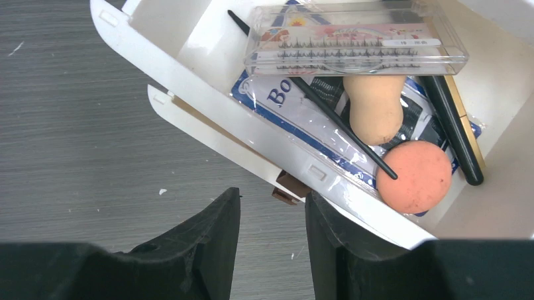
If this photo were flipped top to bottom, which half would the pink round compact appear in, right or left? right
Reading the camera's view from left to right, is the gripper reached after the pink round compact? no
